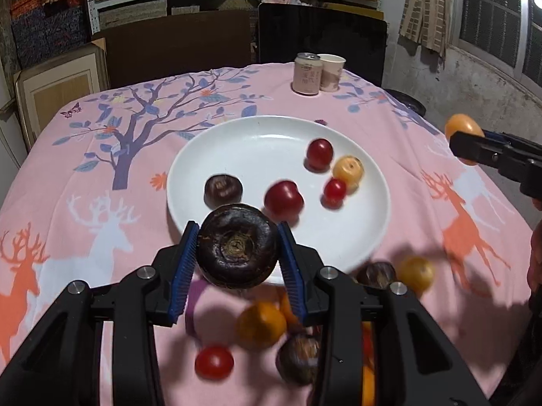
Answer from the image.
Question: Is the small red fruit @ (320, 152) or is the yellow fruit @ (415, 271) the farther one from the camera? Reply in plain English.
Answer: The small red fruit is the more distant one.

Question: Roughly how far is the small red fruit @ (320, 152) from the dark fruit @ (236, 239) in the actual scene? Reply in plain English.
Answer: 21.6 cm or so.

